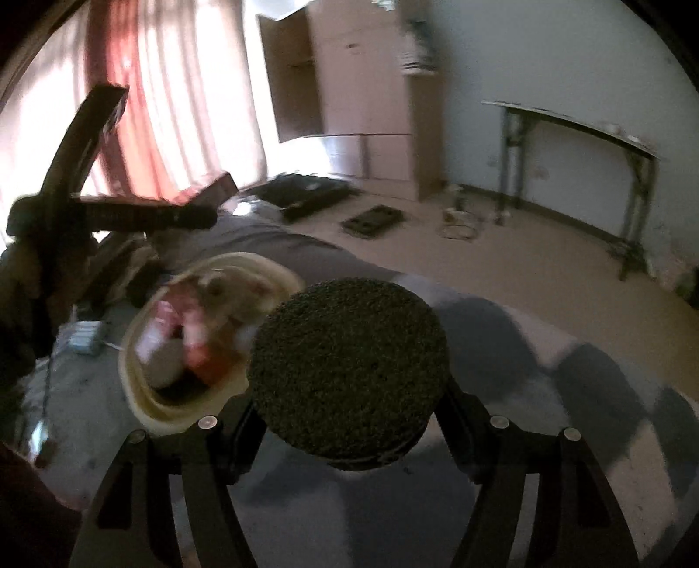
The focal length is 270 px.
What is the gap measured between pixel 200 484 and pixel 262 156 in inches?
93.66

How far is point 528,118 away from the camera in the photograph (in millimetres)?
1104

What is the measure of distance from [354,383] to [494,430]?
1.83 inches

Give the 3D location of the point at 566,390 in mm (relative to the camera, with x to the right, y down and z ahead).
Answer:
(218, 95, 198)

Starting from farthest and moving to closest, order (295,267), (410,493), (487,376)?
(295,267)
(487,376)
(410,493)

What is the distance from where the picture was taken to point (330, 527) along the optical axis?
16.1 cm

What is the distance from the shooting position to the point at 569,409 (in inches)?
7.22

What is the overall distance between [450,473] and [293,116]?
2.313 m

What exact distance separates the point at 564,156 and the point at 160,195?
9.011 feet

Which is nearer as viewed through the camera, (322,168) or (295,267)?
(295,267)

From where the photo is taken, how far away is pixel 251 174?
6.511 feet

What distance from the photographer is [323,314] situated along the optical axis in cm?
9.1

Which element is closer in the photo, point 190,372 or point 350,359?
point 350,359

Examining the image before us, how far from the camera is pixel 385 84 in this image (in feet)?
4.250

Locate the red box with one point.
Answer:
(209,189)

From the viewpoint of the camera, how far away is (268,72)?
1442 mm

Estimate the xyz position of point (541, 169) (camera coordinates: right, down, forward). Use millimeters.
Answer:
(1266, -855, 1338)

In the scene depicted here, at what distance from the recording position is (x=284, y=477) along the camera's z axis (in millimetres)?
200

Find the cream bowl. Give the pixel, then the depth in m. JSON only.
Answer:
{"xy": [144, 402], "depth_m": 0.233}

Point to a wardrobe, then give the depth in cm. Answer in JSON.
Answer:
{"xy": [371, 109], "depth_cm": 147.3}
